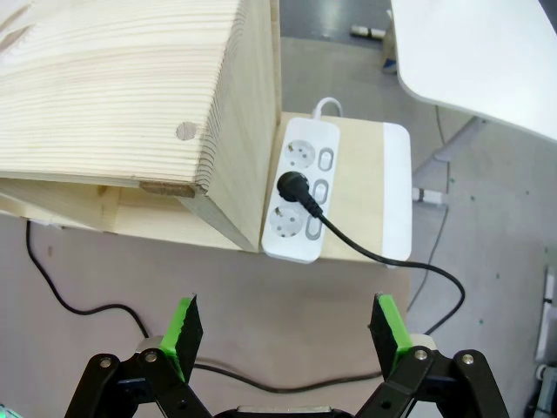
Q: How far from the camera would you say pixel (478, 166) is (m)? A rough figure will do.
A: approximately 1.40 m
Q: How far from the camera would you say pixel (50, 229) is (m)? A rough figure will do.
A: approximately 0.45 m
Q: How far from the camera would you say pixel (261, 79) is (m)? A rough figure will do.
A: approximately 0.22 m
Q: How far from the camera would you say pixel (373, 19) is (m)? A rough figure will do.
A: approximately 1.62 m
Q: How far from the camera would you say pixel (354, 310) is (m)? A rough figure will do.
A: approximately 0.42 m
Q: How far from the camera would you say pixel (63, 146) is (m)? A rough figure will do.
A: approximately 0.11 m
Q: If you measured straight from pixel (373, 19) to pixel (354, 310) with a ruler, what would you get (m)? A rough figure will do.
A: approximately 1.86 m
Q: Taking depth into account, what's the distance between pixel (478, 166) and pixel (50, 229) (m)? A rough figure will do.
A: approximately 1.74 m
